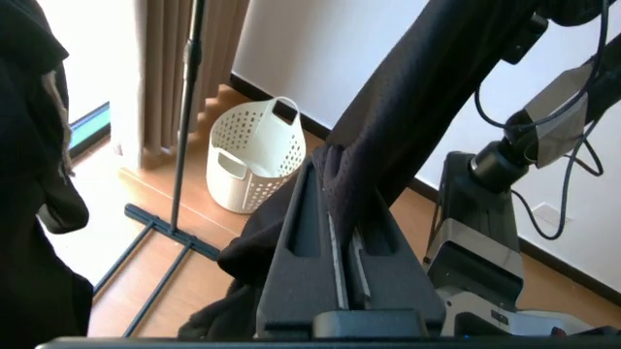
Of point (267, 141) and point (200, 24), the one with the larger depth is point (267, 141).
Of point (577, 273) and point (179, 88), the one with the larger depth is point (577, 273).
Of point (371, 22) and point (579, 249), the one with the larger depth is point (579, 249).
